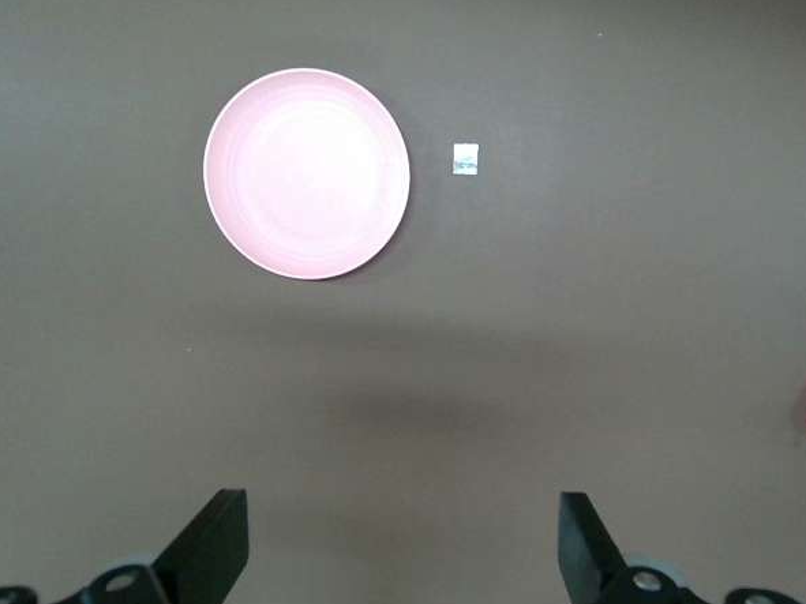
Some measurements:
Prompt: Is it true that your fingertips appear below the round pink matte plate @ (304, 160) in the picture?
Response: yes

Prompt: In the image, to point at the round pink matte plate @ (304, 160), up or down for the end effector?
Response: up

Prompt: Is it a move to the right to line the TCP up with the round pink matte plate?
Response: no

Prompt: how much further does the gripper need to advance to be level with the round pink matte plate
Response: approximately 37 centimeters

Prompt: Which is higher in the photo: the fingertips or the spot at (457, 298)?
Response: the spot at (457, 298)

